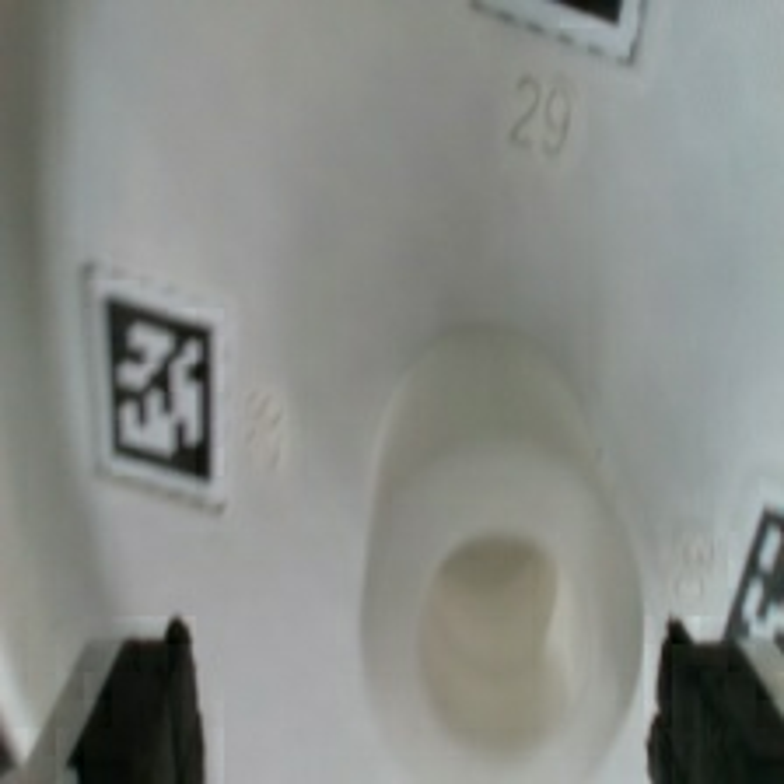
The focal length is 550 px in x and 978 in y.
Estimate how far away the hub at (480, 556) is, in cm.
8.2
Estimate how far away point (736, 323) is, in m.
0.097
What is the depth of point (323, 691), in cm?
12.4
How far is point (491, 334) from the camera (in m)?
0.099
